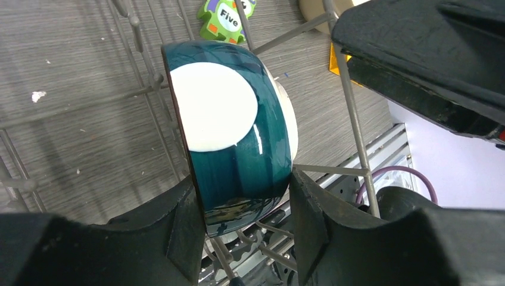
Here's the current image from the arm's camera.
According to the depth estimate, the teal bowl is 11.1 cm from the camera.
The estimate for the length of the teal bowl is 8.9 cm.
